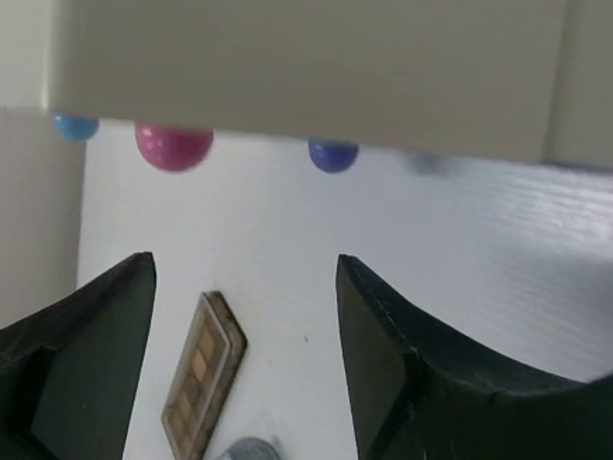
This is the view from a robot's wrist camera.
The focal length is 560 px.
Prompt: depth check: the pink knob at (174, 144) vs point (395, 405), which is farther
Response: the pink knob at (174, 144)

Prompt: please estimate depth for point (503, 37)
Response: 0.084 metres

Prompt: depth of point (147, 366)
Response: 0.482 metres

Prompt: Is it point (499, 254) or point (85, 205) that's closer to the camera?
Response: point (499, 254)

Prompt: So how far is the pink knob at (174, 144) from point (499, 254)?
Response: 0.126 metres

